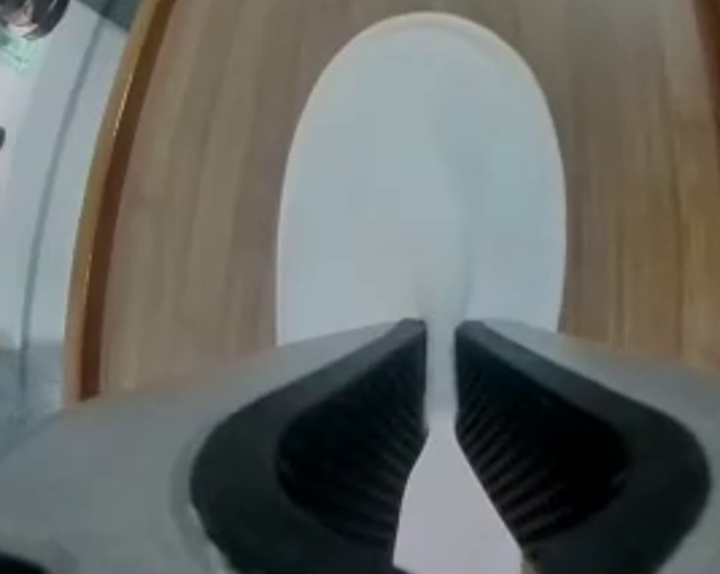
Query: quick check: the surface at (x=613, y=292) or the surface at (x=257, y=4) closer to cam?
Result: The surface at (x=613, y=292).
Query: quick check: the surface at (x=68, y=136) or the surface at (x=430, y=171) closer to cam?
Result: The surface at (x=430, y=171).
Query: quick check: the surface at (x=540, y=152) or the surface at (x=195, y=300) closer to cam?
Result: The surface at (x=540, y=152).
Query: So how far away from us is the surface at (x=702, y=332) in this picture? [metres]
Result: 0.126 m.
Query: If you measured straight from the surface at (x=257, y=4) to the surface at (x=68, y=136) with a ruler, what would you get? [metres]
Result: 0.927 m.
